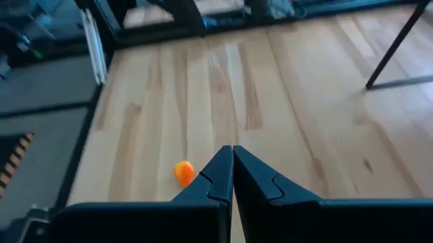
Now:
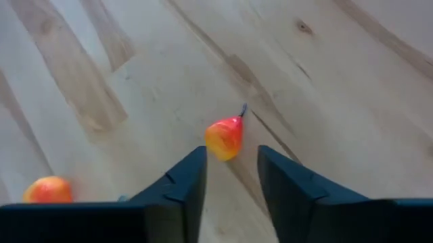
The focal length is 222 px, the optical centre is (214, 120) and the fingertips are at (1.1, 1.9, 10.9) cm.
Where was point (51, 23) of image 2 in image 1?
[224, 88]
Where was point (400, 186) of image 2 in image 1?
out of view
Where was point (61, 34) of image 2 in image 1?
[226, 97]
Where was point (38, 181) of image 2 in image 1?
[183, 161]
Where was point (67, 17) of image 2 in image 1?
[233, 90]
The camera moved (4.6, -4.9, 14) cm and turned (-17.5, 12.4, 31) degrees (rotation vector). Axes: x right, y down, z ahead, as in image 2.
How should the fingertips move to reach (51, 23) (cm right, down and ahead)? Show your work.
Same point in image 1: (224, 88)
Lens distortion: small
Corrected for the turn = (224, 88) rotated by (17.5, -12.4, -31) degrees = (136, 28)
Parallax in x = 136 - 51 = 85 px
Pixels from centre = 136 - 214 = -78 px
Depth = (focal length * move right - pixels from centre * move ahead) / parallax = (222 * 4.6 - (-78) * 14) / 85 = (1021.2 - (-1092)) / 85 = 2113.2 / 85 = 24.9 cm
Right of the camera ≈ -18.6 cm
Down from the camera ≈ -10.9 cm
Offset = (right, down, depth) - fingertips = (-18.6, -10.9, 24.9) - (1.1, 1.9, 10.9) = (-19.7, -12.8, 14.0) cm
Between the fingers? no
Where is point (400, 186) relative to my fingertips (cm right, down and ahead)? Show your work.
Same point in image 1: out of view, so can't triangulate
Depth ≈ 15.6 cm
Right of the camera ≈ 13.3 cm
Down from the camera ≈ 4.8 cm
Offset = (right, down, depth) - fingertips = (13.3, 4.8, 15.6) - (1.1, 1.9, 10.9) = (12.2, 2.9, 4.7) cm
Between the fingers? no
